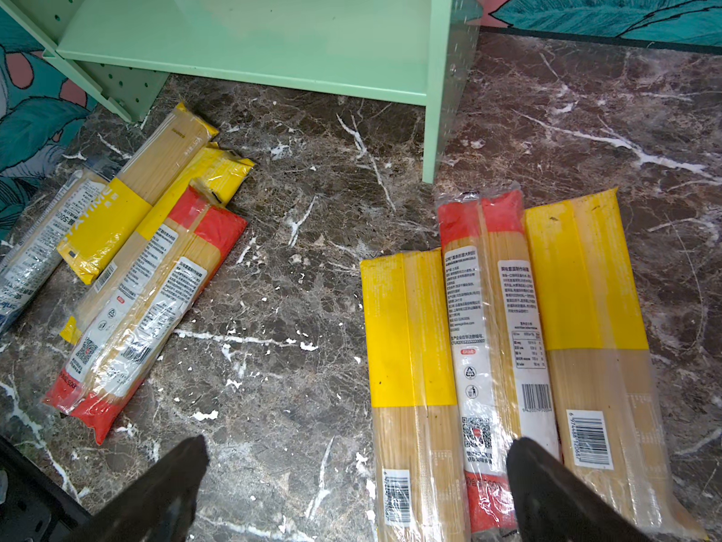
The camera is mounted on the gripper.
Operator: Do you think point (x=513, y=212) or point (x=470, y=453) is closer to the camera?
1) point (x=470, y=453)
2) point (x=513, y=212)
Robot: 1) point (x=470, y=453)
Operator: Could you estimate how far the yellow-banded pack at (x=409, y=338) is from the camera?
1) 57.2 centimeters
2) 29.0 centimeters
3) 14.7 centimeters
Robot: 2) 29.0 centimeters
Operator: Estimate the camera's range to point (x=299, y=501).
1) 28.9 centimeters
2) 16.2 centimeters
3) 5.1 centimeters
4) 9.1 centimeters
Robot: 1) 28.9 centimeters
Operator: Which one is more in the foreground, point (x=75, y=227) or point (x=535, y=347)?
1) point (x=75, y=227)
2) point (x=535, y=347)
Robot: 2) point (x=535, y=347)
